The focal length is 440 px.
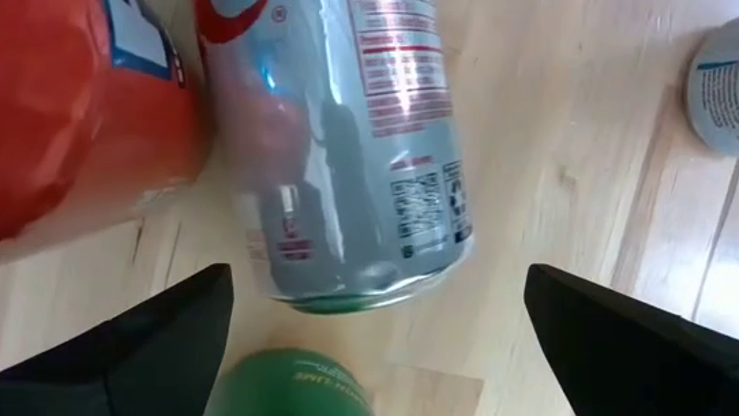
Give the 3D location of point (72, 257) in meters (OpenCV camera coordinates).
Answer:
(-0.101, 0.017, 0.145)

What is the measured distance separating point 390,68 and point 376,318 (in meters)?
0.100

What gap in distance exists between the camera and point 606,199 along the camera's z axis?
184 mm

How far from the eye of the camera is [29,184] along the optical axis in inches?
1.90

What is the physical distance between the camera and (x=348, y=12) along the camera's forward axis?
9.6cm

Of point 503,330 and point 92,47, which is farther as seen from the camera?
point 503,330

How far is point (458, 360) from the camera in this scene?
17.7 cm

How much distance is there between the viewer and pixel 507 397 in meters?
0.183

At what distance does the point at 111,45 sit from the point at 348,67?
4.9 cm

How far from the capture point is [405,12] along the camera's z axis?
0.102m

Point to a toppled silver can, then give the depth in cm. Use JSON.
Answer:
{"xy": [352, 122], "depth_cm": 9.7}

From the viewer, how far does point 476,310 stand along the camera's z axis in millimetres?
176

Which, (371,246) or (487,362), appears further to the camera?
(487,362)

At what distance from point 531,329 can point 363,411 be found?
7.9cm

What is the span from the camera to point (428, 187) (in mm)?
108

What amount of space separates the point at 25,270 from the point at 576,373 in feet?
0.547

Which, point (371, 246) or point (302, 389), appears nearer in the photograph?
point (371, 246)

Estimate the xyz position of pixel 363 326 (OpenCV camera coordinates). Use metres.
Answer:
(-0.002, 0.045, 0.168)
